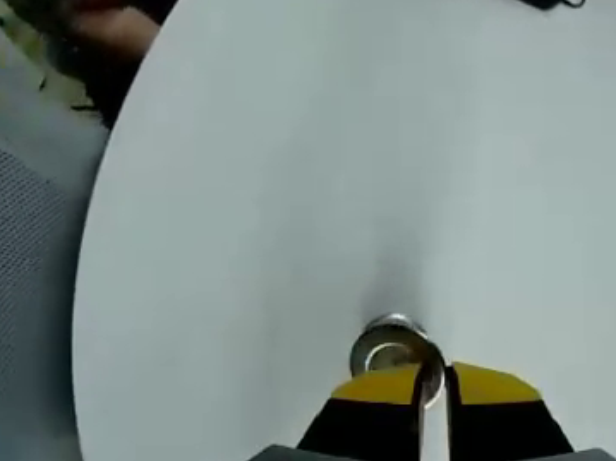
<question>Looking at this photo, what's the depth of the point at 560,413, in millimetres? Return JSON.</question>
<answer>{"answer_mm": 166}</answer>
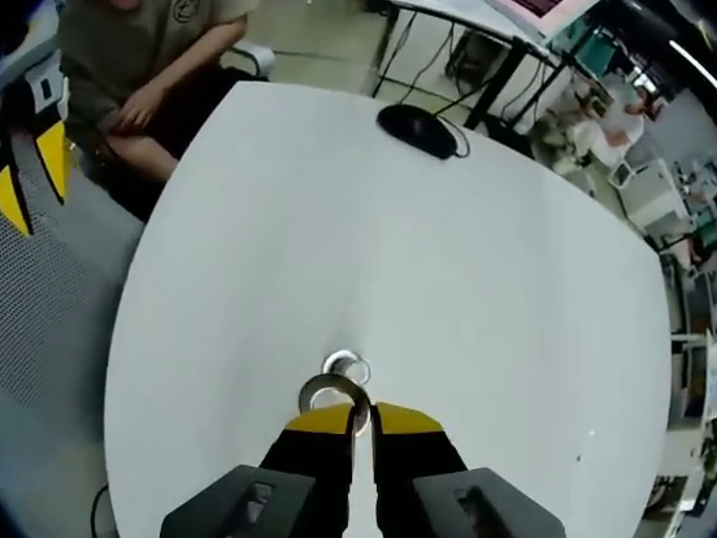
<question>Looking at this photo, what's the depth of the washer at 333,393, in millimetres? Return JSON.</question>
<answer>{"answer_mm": 126}</answer>
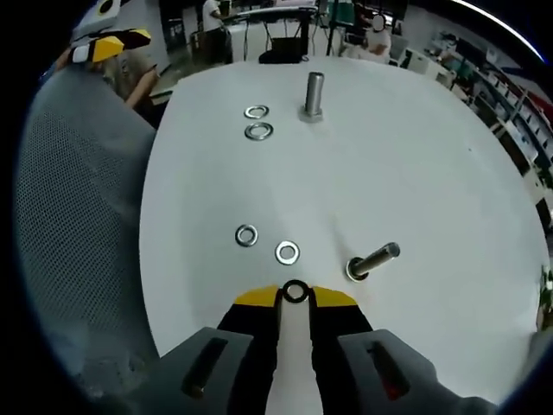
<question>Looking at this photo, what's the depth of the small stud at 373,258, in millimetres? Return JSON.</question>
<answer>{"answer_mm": 99}</answer>
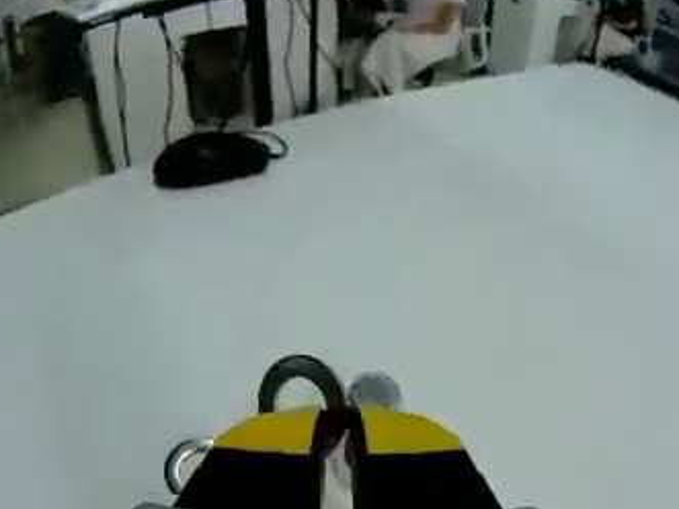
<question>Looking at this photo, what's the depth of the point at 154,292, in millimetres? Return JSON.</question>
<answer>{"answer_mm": 281}</answer>
